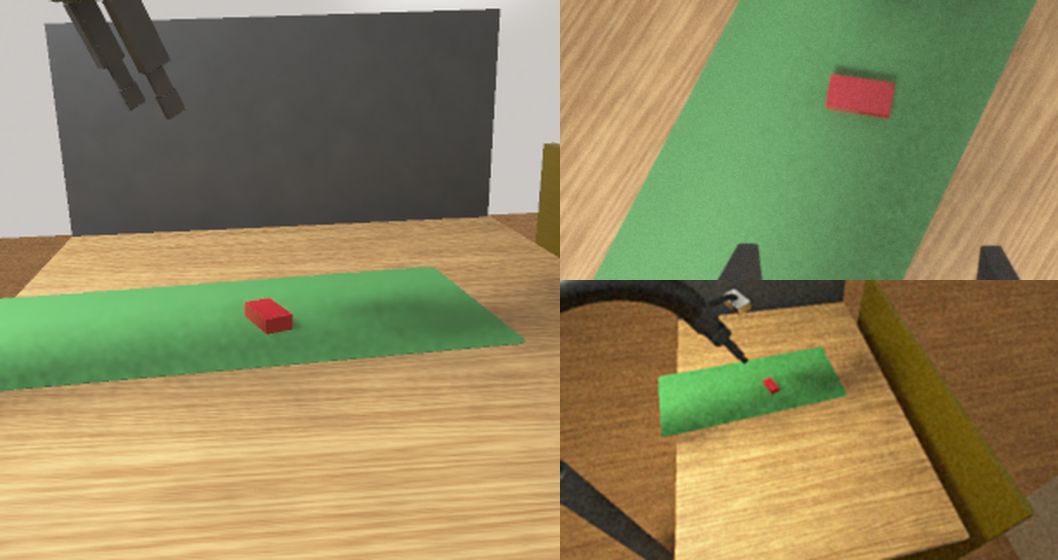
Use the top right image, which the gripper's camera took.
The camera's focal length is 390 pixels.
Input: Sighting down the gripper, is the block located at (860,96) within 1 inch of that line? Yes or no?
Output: yes
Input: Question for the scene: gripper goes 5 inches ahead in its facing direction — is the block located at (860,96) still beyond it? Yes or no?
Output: yes
